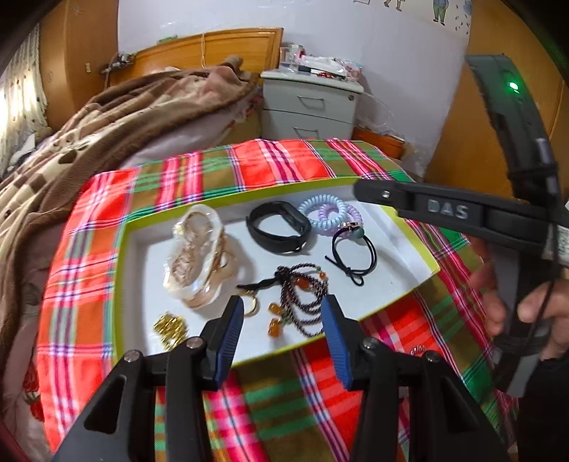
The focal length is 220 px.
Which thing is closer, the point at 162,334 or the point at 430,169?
the point at 162,334

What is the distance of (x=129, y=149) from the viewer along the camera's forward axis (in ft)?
1.223

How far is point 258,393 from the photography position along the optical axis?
0.432 feet

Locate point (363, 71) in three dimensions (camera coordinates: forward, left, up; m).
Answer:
(0.887, -0.467, 0.981)

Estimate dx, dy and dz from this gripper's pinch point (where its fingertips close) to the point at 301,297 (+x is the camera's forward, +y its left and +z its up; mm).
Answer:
(50, -17, -10)

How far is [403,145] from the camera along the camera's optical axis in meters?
1.007

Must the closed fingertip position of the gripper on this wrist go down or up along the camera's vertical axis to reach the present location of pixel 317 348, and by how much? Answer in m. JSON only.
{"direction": "down", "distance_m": 0.046}

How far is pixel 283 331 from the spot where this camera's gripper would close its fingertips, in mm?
45

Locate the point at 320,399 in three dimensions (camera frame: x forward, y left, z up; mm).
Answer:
(130, -29, -114)

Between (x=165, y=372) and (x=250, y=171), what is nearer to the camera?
(x=165, y=372)

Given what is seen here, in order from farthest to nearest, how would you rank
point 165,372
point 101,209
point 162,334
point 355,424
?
point 101,209 > point 162,334 > point 355,424 > point 165,372

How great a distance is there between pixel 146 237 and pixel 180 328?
109 mm

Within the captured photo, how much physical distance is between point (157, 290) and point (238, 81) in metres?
0.847

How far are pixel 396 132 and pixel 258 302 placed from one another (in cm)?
137.4

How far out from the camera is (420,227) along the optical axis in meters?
0.254

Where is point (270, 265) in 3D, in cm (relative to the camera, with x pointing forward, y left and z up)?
(19.9, 1.0, -1.9)

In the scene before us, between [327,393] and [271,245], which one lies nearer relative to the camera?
[327,393]

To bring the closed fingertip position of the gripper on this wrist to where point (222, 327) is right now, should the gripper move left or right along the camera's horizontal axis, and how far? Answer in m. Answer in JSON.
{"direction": "left", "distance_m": 0.025}

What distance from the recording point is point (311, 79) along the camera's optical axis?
66.0cm

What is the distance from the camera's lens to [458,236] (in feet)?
0.830

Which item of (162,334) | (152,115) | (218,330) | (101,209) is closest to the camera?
(218,330)

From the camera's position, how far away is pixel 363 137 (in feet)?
3.218

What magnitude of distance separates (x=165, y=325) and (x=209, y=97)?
0.754 m

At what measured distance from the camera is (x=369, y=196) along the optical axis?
155 mm

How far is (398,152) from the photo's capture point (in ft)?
3.305

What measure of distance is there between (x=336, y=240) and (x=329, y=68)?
3.108ft

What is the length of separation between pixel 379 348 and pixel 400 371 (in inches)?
0.52
